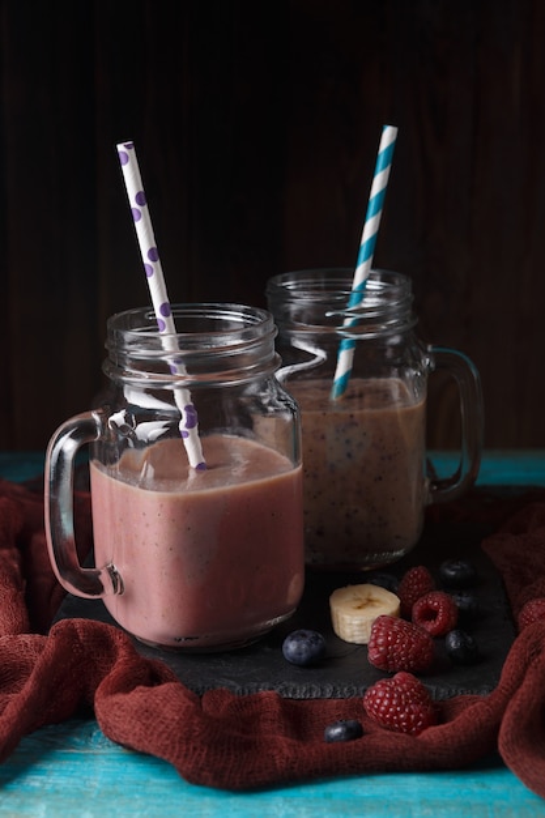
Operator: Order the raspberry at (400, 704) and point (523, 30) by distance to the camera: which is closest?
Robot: the raspberry at (400, 704)
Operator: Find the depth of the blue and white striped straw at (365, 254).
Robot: roughly 828 mm
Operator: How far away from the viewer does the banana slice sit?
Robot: roughly 790 mm
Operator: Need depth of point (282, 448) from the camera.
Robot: roughly 788 mm
